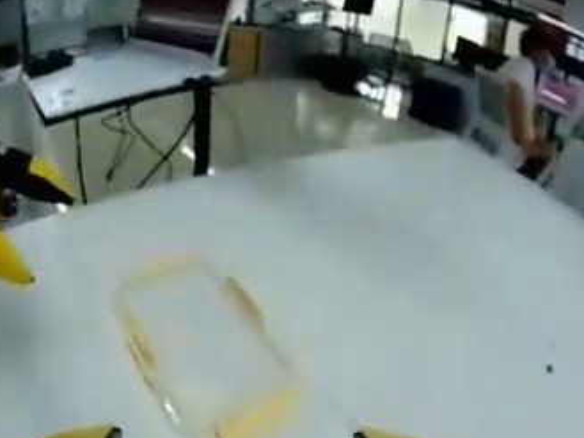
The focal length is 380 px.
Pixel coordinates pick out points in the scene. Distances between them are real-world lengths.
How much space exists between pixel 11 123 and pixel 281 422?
201.6 cm

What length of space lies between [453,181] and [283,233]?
41.8 cm

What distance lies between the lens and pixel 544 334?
0.36 metres

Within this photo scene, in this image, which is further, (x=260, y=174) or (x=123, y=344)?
(x=260, y=174)

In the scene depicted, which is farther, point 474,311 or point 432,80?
point 432,80

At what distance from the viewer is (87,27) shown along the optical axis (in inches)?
159.71

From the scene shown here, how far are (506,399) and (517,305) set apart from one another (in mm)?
152

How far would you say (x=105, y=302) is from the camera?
1.018 ft

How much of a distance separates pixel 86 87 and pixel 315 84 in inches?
192.77

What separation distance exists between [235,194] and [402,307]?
10.64 inches

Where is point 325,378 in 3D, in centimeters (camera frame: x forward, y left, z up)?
(28.1, -3.0, -12.6)

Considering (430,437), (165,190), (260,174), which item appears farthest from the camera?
(260,174)

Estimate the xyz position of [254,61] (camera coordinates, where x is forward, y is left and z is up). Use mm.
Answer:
(4665, 422, 2100)

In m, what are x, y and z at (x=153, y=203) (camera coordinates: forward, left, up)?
(0.470, 0.179, 0.024)

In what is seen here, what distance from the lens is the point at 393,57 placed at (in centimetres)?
460.8

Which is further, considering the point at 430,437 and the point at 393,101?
the point at 393,101

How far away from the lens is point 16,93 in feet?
4.70

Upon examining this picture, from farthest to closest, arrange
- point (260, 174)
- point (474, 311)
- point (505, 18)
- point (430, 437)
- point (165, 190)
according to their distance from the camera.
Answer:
point (505, 18) → point (260, 174) → point (165, 190) → point (474, 311) → point (430, 437)

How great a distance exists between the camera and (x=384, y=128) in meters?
3.76

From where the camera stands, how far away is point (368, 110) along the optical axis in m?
4.29

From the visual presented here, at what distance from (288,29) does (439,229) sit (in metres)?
4.85

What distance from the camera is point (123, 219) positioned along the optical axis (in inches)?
16.91

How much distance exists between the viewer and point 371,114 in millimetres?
4155
